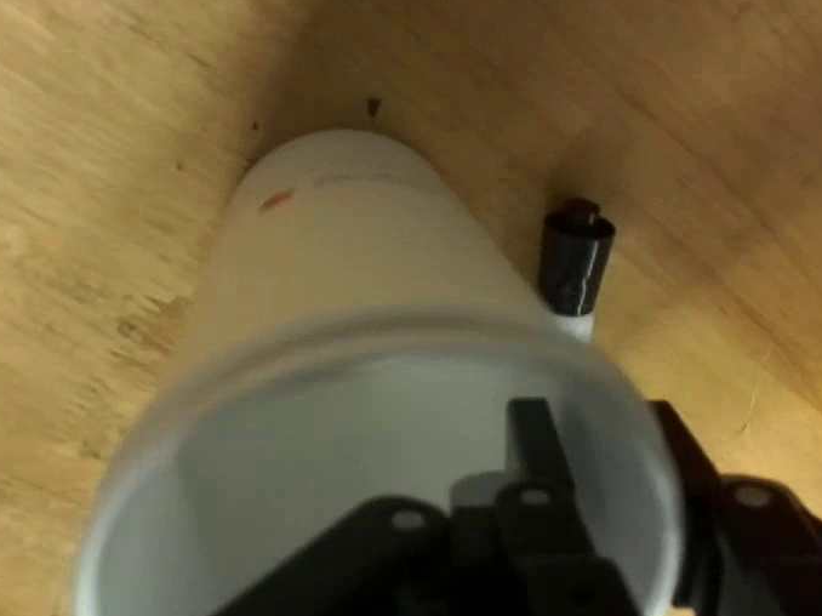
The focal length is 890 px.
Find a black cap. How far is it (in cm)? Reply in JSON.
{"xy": [578, 232], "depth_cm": 21.8}
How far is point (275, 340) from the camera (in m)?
0.121
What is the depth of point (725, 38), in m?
0.216
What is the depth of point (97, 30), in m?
0.193
